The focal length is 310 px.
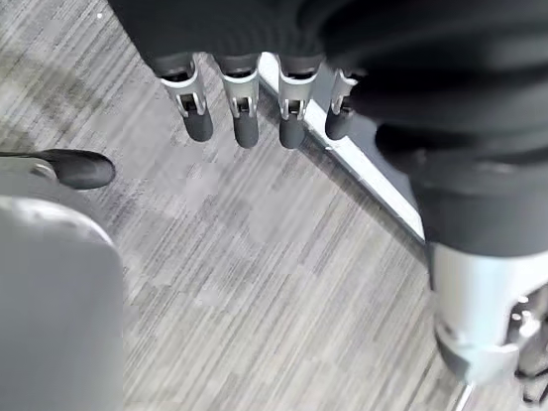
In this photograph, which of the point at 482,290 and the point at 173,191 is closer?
the point at 482,290

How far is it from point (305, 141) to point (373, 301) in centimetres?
55.6

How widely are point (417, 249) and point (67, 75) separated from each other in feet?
3.326

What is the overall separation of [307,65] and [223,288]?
2.093 ft

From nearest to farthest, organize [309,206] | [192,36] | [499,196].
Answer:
[499,196], [192,36], [309,206]

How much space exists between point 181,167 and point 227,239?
0.589ft

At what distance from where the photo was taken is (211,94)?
2.001 ft

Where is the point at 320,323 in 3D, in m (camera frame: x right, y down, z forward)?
(0.131, 0.328, 0.856)

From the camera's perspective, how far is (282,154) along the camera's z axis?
27.72 inches

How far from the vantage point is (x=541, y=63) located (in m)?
0.040

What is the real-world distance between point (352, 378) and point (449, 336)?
3.404 ft

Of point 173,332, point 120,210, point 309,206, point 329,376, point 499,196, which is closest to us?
point 499,196

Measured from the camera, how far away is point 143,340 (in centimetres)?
63.4

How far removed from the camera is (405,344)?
1093 mm

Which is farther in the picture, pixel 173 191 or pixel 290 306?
pixel 290 306

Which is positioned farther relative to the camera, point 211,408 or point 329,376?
point 329,376

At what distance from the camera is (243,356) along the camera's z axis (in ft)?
2.472

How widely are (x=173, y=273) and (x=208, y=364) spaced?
0.244 metres

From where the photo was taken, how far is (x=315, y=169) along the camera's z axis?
75.1 centimetres

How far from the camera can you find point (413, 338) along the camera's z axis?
111.3cm

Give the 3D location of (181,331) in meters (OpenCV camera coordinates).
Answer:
(-0.195, 0.267, 0.669)

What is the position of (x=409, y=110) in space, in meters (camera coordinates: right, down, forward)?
(0.024, -0.017, 0.054)

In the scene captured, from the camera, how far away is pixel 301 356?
0.846 meters
